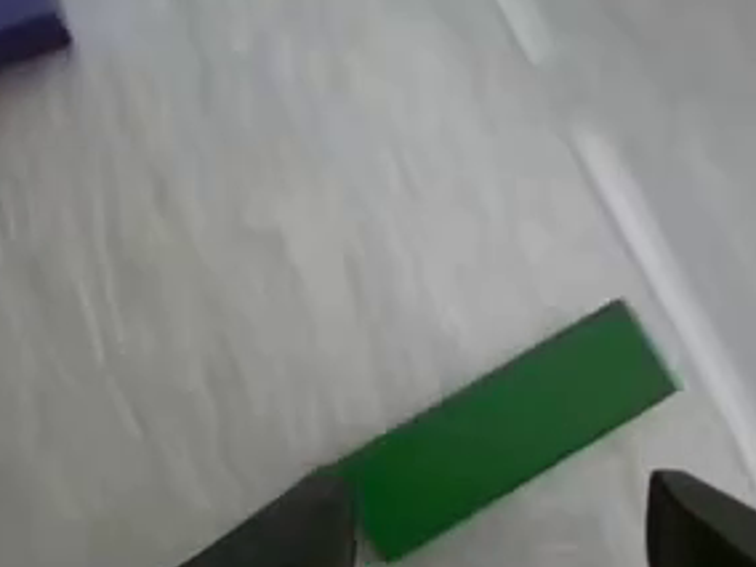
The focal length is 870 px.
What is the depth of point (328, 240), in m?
0.205
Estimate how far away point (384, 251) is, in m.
0.206
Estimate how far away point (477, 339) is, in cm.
20.4
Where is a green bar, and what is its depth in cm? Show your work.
Pixel: (584, 381)
Endpoints: (477, 385), (532, 476)
Size in the image = sqrt((532 - 477)^2 + (476 - 385)^2) = 106 px
Actual size: about 2.3 cm
Depth = focal length * actual size / size in the image = 870 * 2.3 / 106 = 18.9 cm
